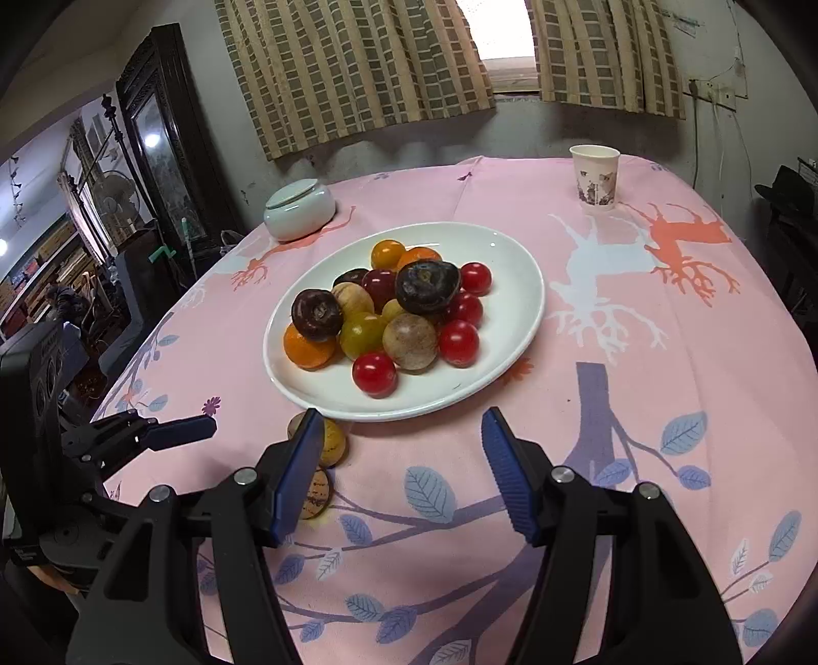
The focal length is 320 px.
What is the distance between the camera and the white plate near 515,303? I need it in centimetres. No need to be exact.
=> roughly 25 cm
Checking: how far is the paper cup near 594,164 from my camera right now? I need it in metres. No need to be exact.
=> roughly 0.30 m
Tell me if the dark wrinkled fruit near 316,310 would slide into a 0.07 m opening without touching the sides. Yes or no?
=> yes
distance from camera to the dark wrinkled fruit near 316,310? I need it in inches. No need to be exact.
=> roughly 9 in
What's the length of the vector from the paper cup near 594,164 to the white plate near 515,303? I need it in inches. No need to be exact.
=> roughly 10 in
